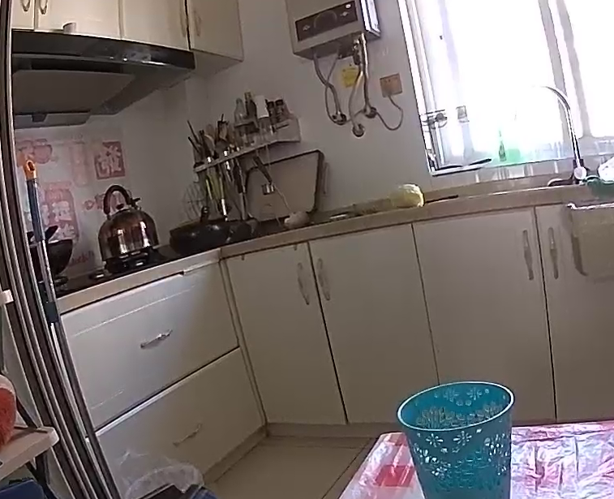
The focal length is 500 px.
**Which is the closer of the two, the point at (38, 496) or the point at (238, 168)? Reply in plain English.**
Measured from the camera, the closer of the point at (38, 496) and the point at (238, 168) is the point at (38, 496).

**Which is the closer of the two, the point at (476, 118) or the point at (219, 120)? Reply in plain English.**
Measured from the camera, the closer of the point at (476, 118) and the point at (219, 120) is the point at (476, 118).

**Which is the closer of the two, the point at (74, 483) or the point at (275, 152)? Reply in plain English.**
Measured from the camera, the closer of the point at (74, 483) and the point at (275, 152) is the point at (74, 483).

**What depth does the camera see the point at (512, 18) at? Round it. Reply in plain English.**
The distance between the lens and the point at (512, 18) is 1.8 m.

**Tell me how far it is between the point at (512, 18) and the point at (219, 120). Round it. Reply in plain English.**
A string stretched from the point at (512, 18) to the point at (219, 120) would measure 1.4 m.

